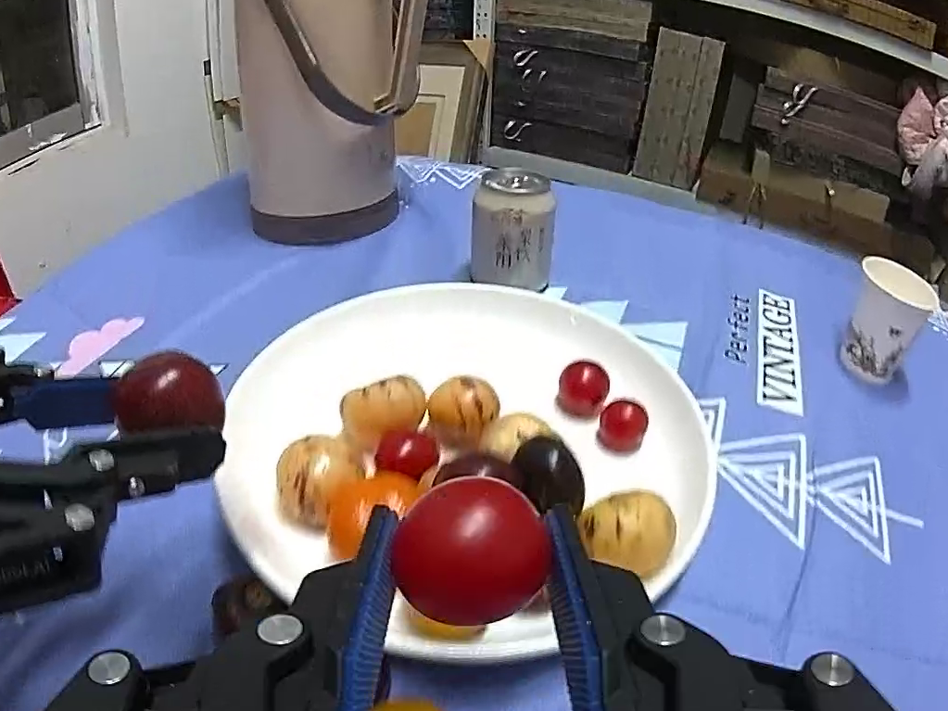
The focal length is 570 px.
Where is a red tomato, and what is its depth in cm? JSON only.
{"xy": [469, 552], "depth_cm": 10.0}
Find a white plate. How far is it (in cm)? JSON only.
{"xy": [438, 330], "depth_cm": 37.6}
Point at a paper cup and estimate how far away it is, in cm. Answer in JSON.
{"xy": [896, 301], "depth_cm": 32.4}
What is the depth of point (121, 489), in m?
0.129
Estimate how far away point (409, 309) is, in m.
0.375
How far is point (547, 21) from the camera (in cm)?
118.3
